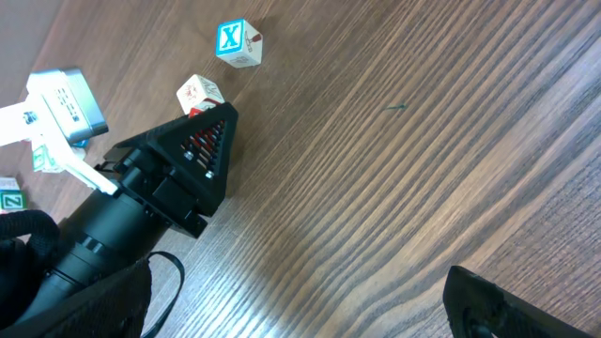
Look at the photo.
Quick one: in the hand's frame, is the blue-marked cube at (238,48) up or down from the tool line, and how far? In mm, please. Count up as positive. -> 57
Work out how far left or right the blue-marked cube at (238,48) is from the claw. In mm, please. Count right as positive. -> -52
